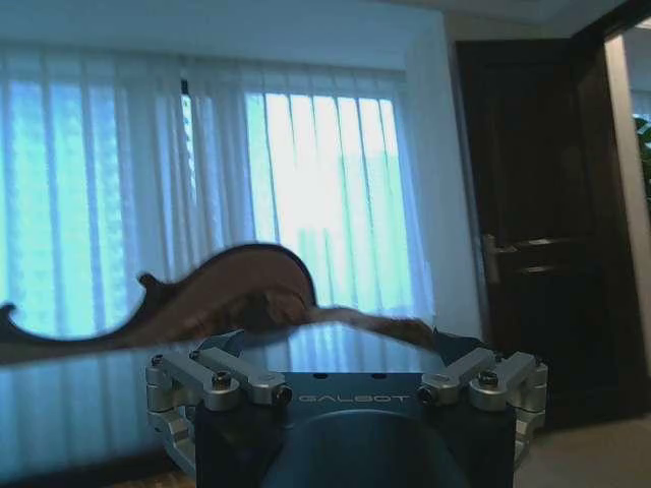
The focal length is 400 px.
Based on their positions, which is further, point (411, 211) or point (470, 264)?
point (411, 211)

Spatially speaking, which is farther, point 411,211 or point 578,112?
point 411,211

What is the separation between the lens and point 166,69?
2.539m

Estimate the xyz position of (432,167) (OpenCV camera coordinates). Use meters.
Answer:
(0.651, -0.460, 2.315)

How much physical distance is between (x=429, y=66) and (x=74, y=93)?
209.1 centimetres

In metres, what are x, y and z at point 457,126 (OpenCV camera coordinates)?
(0.710, -0.625, 2.068)

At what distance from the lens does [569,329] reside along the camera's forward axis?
1964 millimetres

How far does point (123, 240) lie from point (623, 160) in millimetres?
2833

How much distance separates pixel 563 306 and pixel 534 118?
96.7cm

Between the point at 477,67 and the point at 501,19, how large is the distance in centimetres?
51.3

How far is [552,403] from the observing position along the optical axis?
6.221 ft

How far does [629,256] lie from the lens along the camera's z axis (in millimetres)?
2016

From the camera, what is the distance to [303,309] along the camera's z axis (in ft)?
5.839

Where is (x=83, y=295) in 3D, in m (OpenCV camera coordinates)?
(-1.361, 0.283, 2.269)

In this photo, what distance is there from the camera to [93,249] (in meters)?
2.306

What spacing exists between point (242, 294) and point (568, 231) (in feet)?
5.358

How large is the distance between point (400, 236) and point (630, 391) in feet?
5.205

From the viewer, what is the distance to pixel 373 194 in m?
2.916

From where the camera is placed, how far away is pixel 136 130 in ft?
8.022

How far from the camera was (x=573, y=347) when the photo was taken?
6.440ft
